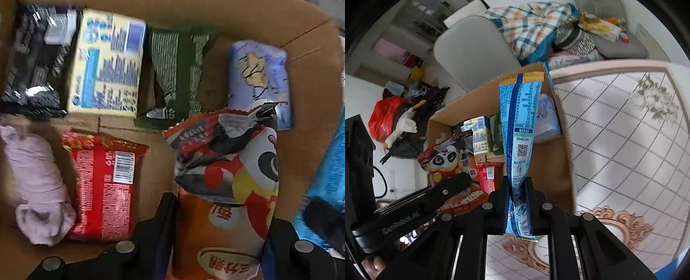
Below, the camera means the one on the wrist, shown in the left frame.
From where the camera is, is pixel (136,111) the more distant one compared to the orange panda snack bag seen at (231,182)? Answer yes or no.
yes
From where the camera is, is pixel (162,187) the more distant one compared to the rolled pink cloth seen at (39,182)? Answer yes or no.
yes
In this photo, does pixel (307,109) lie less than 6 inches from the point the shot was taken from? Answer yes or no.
no
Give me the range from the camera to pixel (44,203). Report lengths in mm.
That's 194 millimeters.
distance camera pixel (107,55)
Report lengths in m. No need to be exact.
Roughly 0.20 meters.
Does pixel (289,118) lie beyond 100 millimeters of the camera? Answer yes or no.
yes
